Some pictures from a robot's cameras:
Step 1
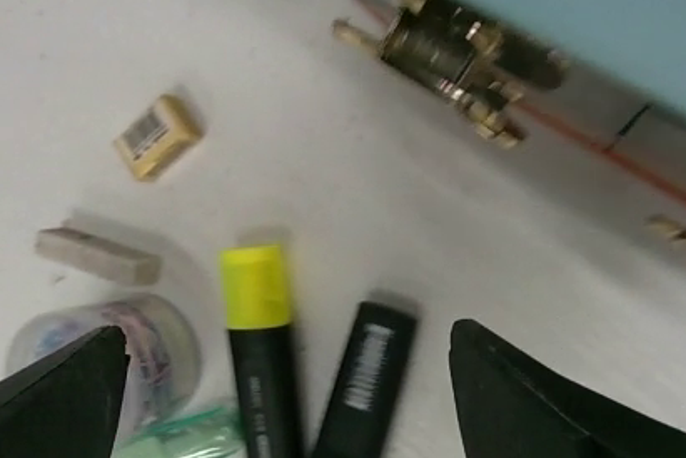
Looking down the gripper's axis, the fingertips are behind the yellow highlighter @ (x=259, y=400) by forty-three millimetres.
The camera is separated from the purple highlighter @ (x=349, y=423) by two hundred fifty millimetres.
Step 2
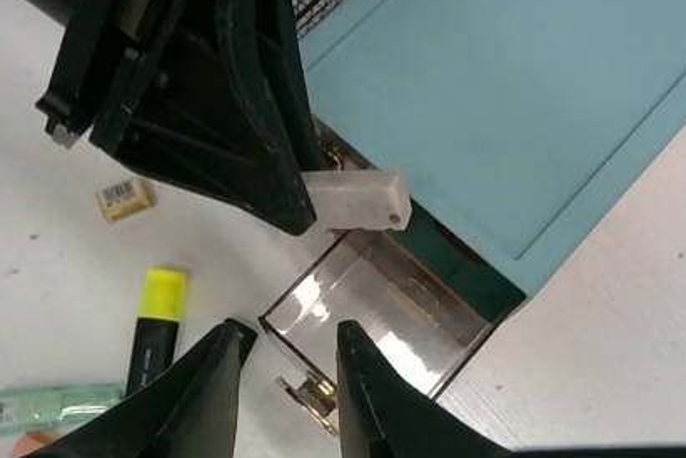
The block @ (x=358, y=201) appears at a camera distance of two hundred forty-five millimetres.
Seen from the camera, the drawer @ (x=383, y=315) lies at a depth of four hundred twenty-seven millimetres.
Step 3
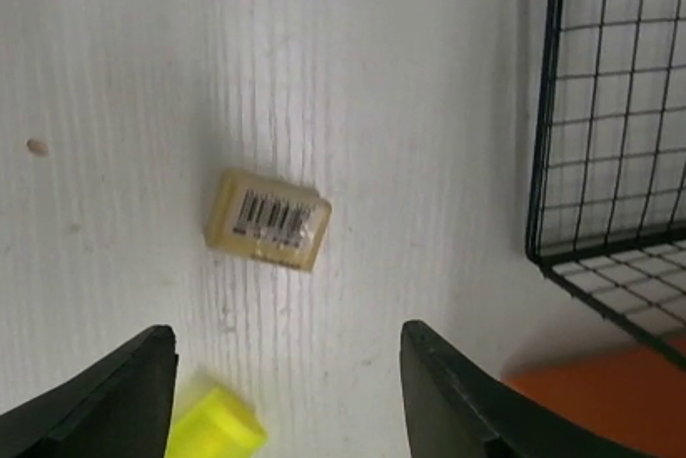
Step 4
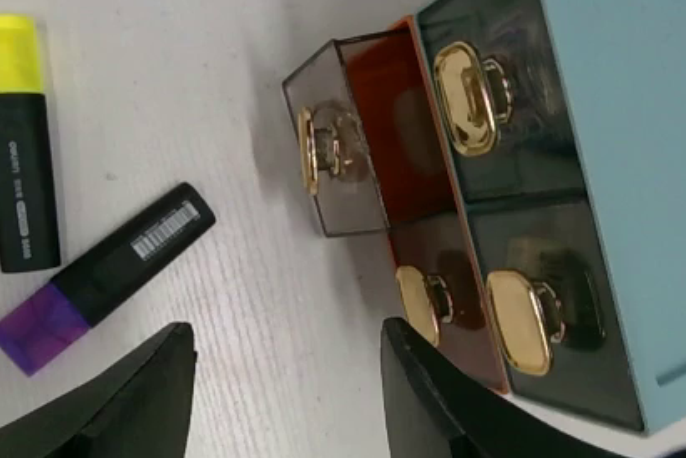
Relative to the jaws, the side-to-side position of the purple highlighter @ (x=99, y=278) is eighty-three millimetres to the left.
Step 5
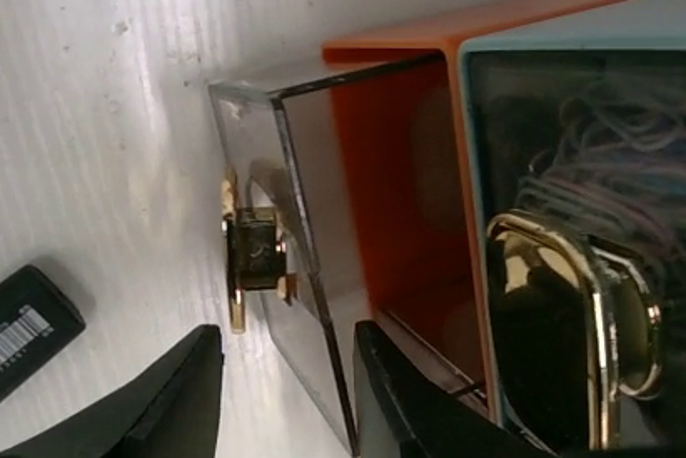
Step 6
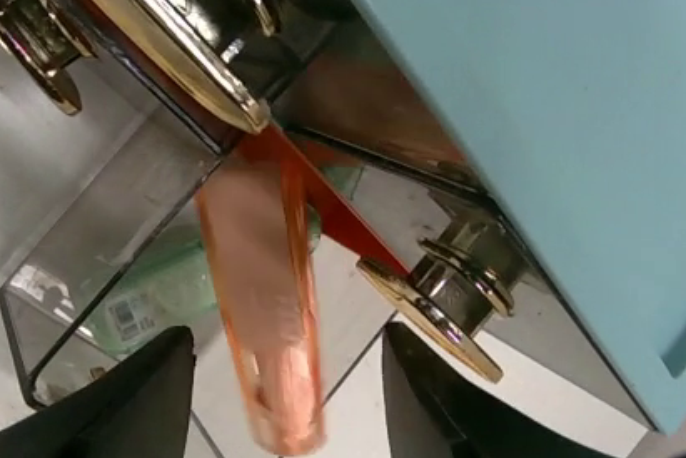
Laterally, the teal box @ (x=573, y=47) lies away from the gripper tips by forty-one millimetres to the right.
